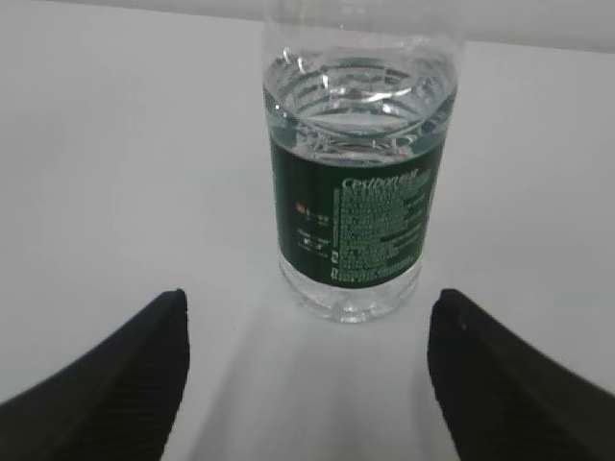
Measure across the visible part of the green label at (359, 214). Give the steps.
Real size ≈ 5.3 cm
Edges: (277, 212), (428, 216)
Apparent size = √((428 − 277)² + (216 − 212)²) = 151 px
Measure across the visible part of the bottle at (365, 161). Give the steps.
Real size ≈ 5.4 cm
Edges: (272, 161), (439, 161)
Apparent size = 439 − 272 = 167 px
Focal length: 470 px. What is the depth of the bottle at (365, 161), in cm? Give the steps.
Distance = focal length × real size ÷ apparent size = 470 × 5.4 ÷ 167 = 15.2 cm
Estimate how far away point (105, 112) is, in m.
0.322
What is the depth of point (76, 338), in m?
0.188
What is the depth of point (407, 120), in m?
0.136
